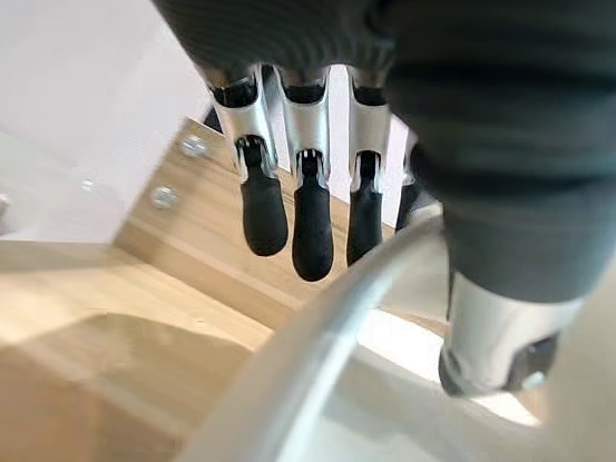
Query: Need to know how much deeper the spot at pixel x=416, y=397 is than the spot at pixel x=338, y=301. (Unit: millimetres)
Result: around 53 mm
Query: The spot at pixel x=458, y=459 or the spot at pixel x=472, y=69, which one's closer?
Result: the spot at pixel x=472, y=69
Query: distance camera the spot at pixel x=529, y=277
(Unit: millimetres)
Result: around 59 mm
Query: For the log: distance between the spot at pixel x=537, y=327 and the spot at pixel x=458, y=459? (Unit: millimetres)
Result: around 63 mm
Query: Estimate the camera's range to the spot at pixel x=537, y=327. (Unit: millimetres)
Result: around 65 mm
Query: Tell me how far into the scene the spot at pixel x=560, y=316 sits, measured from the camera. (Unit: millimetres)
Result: around 64 mm
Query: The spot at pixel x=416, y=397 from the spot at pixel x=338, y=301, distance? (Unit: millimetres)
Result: around 79 mm
